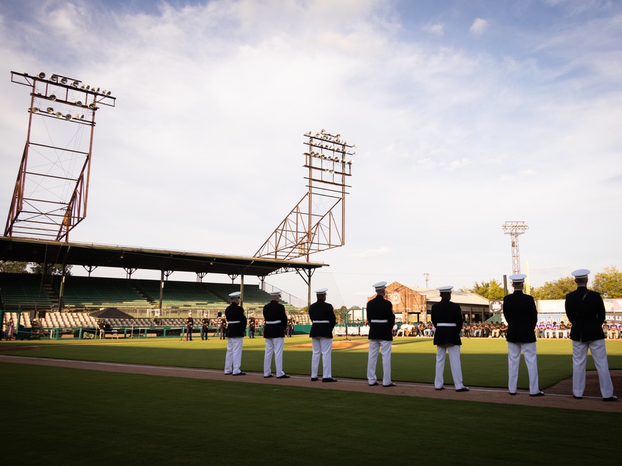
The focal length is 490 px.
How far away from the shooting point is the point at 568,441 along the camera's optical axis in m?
4.66

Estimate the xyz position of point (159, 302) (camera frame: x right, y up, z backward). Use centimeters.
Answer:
(-1373, -628, -4487)

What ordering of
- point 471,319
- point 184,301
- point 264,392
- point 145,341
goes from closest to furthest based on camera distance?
point 264,392, point 145,341, point 184,301, point 471,319

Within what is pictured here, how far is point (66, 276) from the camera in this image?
4785 centimetres

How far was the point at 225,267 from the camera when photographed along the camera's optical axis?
5163 cm

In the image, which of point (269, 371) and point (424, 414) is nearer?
point (424, 414)

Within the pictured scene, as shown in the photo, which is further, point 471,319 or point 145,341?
point 471,319

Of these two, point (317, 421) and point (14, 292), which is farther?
point (14, 292)

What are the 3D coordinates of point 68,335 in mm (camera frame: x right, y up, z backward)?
(-17022, -7196, -35038)

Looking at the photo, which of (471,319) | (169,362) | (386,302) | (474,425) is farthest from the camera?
(471,319)

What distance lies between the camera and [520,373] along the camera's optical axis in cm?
1095

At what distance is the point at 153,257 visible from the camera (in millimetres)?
45511

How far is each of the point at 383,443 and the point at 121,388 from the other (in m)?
5.80

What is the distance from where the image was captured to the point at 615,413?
6113 mm

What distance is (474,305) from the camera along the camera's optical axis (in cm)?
6283

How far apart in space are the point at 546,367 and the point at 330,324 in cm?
602

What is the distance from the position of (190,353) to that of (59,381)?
9.98 metres

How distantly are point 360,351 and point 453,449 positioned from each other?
1646 cm

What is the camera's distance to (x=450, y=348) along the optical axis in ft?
29.4

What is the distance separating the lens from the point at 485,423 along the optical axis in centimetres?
557

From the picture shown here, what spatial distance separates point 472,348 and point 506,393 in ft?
45.5

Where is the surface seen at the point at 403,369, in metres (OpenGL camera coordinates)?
(2.35, -3.48, -12.47)

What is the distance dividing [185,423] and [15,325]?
33.0 m
